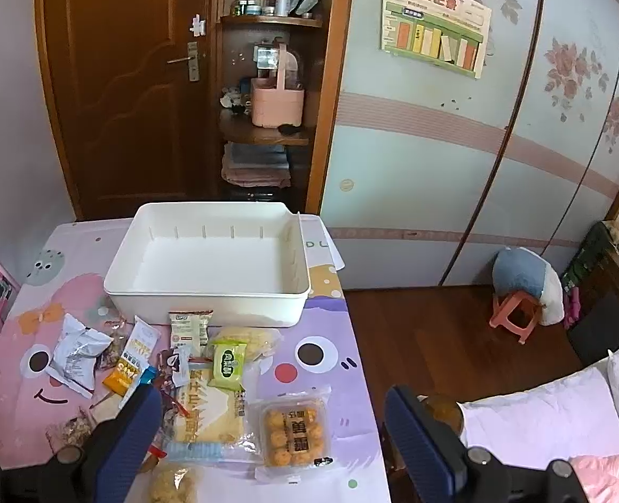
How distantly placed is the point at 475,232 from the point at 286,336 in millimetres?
1291

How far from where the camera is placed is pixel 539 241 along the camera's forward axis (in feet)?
5.223

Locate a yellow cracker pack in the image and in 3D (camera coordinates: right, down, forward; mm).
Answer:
(211, 412), at (-122, 201, 362)

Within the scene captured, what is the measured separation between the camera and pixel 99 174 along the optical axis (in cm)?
148.6

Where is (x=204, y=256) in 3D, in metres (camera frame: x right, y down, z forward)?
(-0.205, 0.008, 0.619)

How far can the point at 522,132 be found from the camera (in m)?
1.111

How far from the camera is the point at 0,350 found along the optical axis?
14.53 inches

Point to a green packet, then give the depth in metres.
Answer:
(227, 362), 0.398 metres

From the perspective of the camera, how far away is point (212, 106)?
1401mm

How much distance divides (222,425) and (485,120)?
1.295 meters

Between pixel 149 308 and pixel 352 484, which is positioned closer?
pixel 352 484

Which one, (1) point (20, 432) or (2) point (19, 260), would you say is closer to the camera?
(1) point (20, 432)

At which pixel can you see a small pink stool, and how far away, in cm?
(515, 312), 151.2 cm

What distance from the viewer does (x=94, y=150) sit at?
139.6cm

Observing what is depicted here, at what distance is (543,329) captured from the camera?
1564 millimetres

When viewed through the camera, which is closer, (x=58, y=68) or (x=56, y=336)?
(x=56, y=336)

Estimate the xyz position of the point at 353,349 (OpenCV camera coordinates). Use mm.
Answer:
(73, 155, 503)

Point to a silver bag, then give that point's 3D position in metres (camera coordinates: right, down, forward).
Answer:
(77, 350), at (-0.323, 0.129, 0.355)

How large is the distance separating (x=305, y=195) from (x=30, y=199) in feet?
4.203

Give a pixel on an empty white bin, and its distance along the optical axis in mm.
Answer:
(212, 261), 611 mm

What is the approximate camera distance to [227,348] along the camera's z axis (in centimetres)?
41.0

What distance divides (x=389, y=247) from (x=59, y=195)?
1737mm
